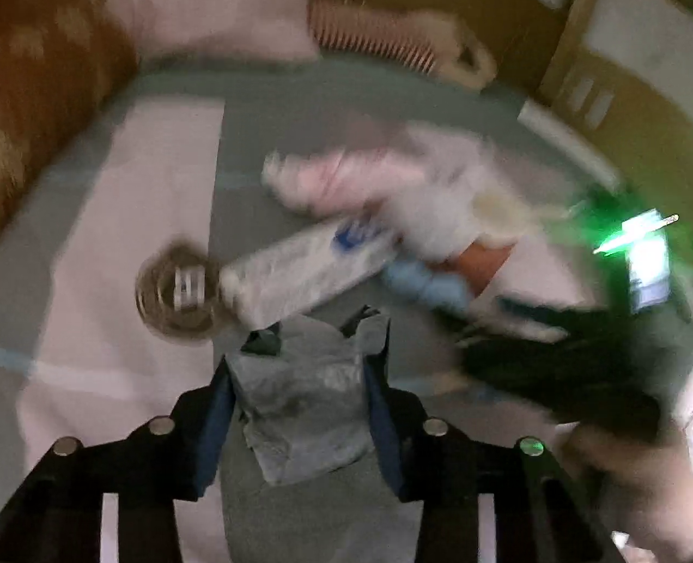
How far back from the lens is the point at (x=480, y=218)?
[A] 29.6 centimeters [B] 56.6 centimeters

A

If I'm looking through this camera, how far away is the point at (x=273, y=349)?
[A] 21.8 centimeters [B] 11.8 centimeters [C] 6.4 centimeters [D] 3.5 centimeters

B

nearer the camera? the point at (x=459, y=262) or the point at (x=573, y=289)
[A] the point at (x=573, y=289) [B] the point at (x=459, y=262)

B

